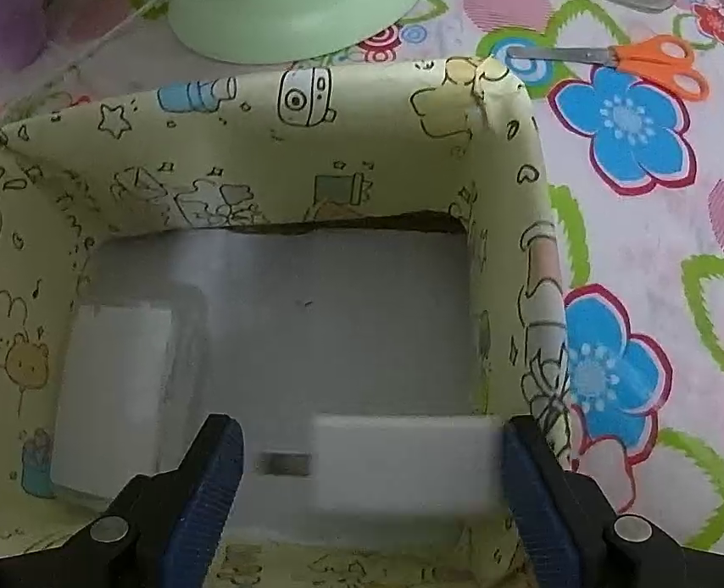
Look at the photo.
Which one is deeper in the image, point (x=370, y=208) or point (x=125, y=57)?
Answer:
Point (x=125, y=57).
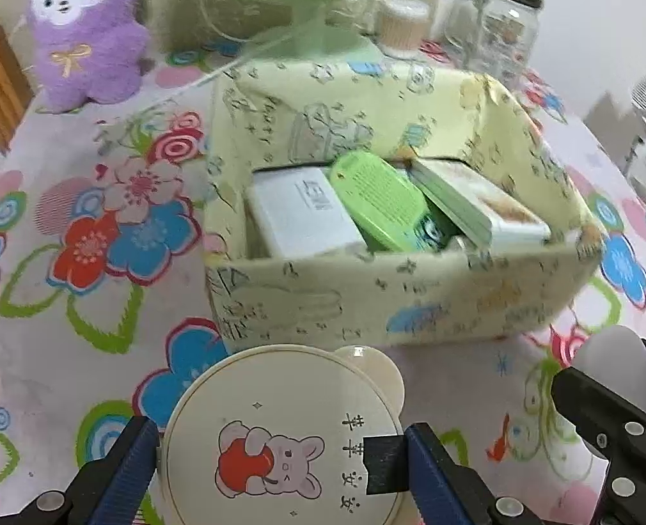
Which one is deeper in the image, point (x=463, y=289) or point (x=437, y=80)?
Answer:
Point (x=437, y=80).
